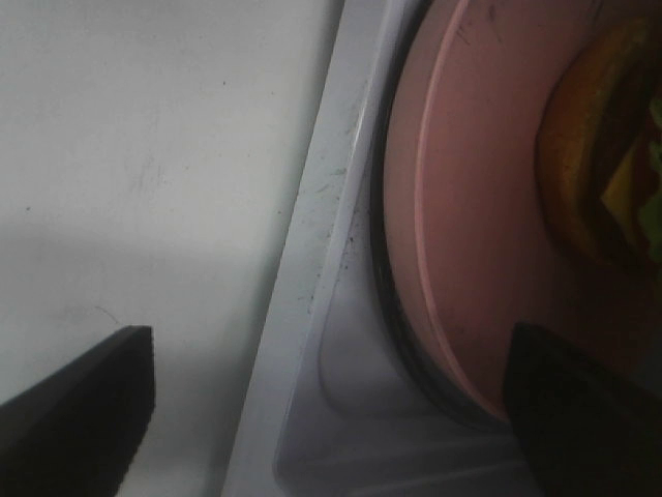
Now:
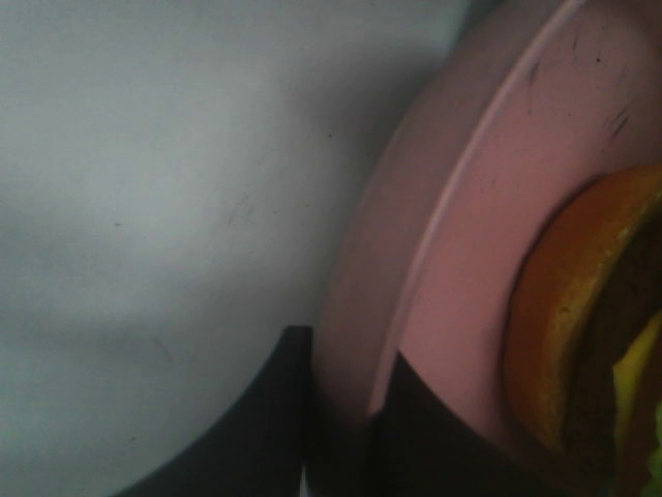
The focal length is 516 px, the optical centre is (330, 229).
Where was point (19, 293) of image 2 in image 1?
out of view
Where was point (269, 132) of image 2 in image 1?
[156, 92]
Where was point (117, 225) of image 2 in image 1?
[26, 207]
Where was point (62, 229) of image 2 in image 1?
out of view
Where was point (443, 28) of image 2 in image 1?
out of view
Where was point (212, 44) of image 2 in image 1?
[70, 20]
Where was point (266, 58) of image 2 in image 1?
[131, 22]
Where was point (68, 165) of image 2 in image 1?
out of view
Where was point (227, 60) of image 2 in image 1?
[90, 33]
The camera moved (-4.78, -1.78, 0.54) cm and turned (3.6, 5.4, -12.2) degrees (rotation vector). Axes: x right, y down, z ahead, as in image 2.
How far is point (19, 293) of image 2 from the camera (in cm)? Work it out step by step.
Match in image 1: out of view, so can't triangulate
Estimated depth ≈ 14.3 cm
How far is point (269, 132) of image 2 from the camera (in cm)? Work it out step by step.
Match in image 1: (156, 92)
Lens distortion: small
Corrected for the turn = (156, 92) rotated by (-3.6, -5.4, 12.2) degrees = (134, 83)
Disparity in x = 134 - 269 = -135 px
Pixels from centre = 134 - 330 = -196 px
Depth = (focal length · move right - pixels from centre · move ahead) / disparity = (516 · (-4.78) - (-196) · 0.54) / (-135) = (-2466.48 - (-105.84)) / (-135) = -2360.64 / (-135) = 17.5 cm
